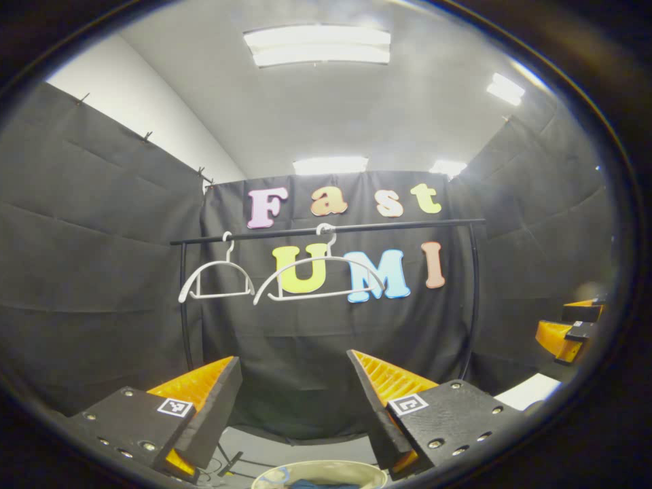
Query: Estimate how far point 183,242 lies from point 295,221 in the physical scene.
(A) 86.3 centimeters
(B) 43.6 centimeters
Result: A
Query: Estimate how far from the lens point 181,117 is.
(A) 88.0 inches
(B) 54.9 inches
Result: B
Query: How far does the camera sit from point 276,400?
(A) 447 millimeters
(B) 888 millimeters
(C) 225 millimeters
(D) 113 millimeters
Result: B
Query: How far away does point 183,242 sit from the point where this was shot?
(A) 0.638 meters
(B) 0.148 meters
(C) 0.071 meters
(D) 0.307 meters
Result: A
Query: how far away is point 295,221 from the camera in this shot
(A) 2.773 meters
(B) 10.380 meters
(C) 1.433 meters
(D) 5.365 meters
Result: C
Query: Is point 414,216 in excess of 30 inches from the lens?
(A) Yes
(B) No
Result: A
